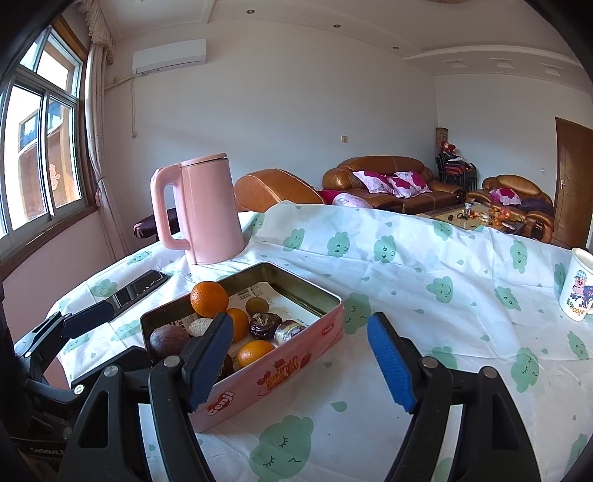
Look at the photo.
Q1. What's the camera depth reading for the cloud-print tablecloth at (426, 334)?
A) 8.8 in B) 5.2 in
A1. A

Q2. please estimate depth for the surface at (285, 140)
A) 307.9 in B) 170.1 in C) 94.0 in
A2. C

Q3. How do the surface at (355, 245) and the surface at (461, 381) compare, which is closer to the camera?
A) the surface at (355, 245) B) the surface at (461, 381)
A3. B

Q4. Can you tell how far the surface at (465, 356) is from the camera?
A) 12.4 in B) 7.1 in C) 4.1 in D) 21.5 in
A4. B

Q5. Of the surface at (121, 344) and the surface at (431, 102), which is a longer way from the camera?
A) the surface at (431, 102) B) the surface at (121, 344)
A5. A

